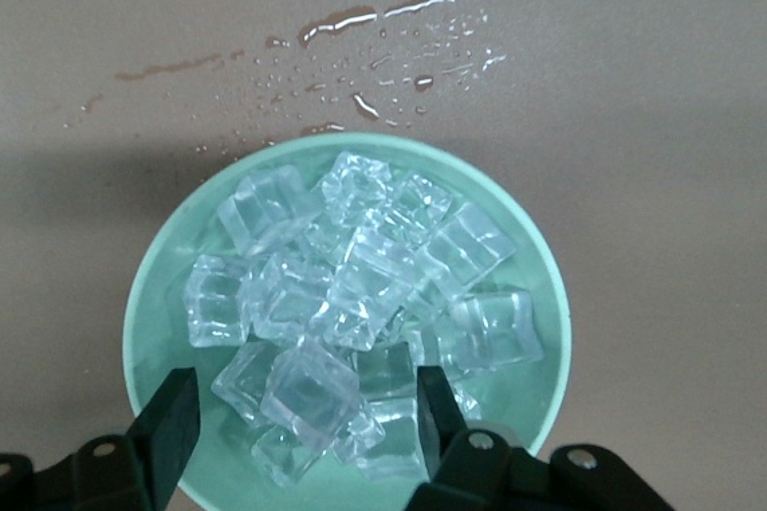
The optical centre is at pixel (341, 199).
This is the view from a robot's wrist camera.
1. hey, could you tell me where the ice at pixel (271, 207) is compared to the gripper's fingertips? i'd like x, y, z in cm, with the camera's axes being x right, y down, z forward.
[-1.1, -5.7, -0.4]
